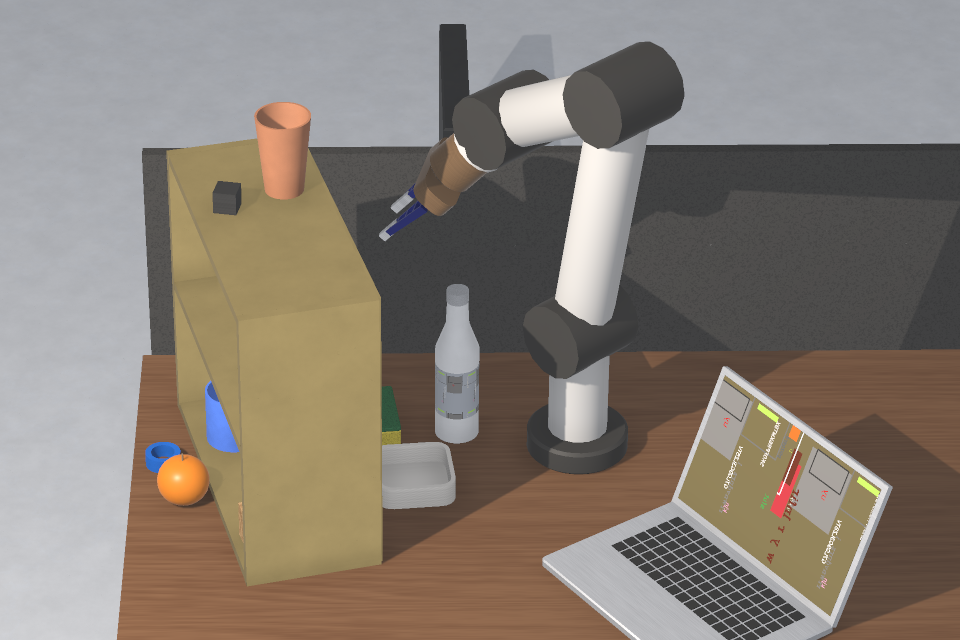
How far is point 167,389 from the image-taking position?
5068mm

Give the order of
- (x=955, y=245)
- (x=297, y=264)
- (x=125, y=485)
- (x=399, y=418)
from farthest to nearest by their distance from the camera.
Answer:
(x=125, y=485)
(x=955, y=245)
(x=399, y=418)
(x=297, y=264)

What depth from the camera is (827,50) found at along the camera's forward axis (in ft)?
23.910

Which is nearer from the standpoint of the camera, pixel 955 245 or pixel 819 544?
pixel 819 544

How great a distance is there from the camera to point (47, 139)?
6.963m

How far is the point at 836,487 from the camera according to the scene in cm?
461.6

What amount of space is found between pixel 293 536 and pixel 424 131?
2424 millimetres

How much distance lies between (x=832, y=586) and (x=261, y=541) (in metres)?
0.733

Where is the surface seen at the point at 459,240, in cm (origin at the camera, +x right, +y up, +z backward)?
(-3.1, 11.9, -540.2)

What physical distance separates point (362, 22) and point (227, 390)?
276.5 cm

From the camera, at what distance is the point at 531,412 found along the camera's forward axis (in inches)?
198.01

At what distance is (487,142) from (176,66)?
7.905ft

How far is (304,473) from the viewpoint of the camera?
15.158ft

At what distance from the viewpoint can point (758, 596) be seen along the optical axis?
15.299ft

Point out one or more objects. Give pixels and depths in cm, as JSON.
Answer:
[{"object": "tray", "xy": [417, 475], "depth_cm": 489.6}, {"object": "cup", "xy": [283, 147], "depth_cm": 465.7}]

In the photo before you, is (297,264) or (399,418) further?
(399,418)

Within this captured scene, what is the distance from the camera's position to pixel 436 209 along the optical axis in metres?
4.971

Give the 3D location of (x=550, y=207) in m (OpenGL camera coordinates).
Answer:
(0.105, 0.167, -5.375)
